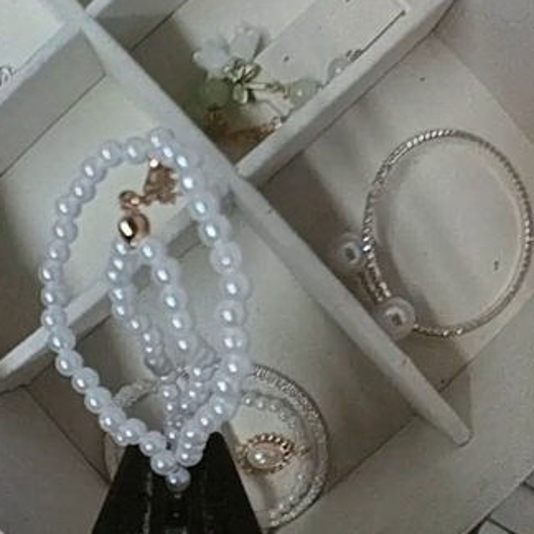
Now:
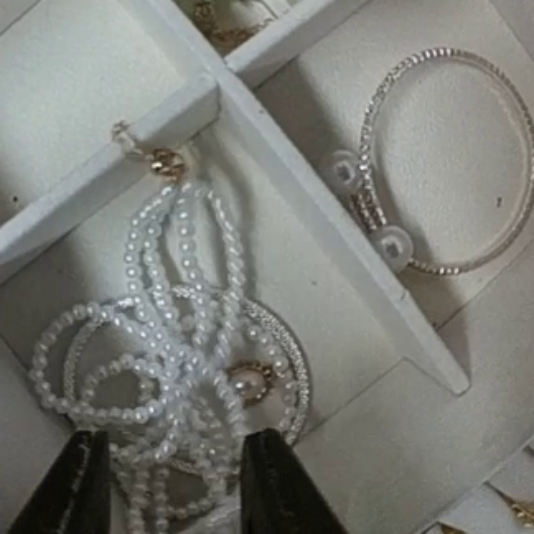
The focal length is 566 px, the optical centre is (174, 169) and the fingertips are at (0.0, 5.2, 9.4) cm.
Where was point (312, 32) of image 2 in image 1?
[314, 130]
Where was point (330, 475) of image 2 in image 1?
[349, 525]
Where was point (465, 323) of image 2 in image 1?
[469, 379]
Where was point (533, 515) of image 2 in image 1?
out of view
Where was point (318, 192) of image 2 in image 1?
[322, 277]
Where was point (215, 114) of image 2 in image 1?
[230, 211]
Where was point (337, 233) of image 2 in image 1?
[341, 312]
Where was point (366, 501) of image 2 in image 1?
out of view
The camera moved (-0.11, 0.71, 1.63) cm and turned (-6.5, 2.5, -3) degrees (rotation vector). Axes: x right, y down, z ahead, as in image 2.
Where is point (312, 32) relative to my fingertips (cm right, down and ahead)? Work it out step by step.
Match in image 1: (314, 130)
Lens distortion: too large to triangulate
Depth by eye ≈ 12.1 cm
Right of the camera ≈ 3.1 cm
Down from the camera ≈ -3.1 cm
Offset = (right, down, depth) - fingertips = (3.1, -3.1, 12.1) - (0.0, 5.2, 9.4) = (3.1, -8.3, 2.7) cm
If I closed now, would that point be between the fingertips? no
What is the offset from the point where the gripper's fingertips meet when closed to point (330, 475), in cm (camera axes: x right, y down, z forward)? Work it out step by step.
Match in image 1: (349, 525)
Lens distortion: too large to triangulate
Depth by eye ≈ 11.0 cm
Right of the camera ≈ 3.5 cm
Down from the camera ≈ 6.8 cm
Offset = (right, down, depth) - fingertips = (3.5, 6.8, 11.0) - (0.0, 5.2, 9.4) = (3.5, 1.6, 1.6) cm
If I closed now, would that point be between the fingertips? no
